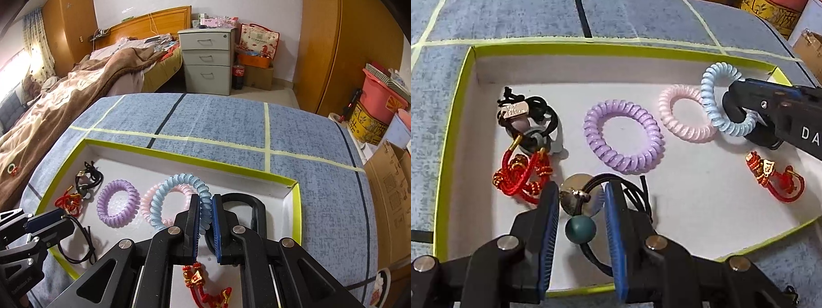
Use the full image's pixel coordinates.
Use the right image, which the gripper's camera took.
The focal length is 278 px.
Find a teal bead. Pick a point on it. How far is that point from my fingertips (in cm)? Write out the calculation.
Where the fingertips would meet: pixel (579, 190), depth: about 13.1 cm
Teal bead: pixel (580, 229), depth: about 11.1 cm
Forward = object depth - fingertip depth = 11.1 - 13.1 = -2.0 cm
Right of the fingertips: about 0.0 cm
Down from the fingertips: about 1.2 cm
Distance = sqrt(forward^2 + right^2 + down^2) = sqrt((-2.0)^2 + 0.0^2 + 1.2^2) = 2.3 cm
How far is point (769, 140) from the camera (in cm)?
18.4
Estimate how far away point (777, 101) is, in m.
0.139
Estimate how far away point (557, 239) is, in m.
0.133
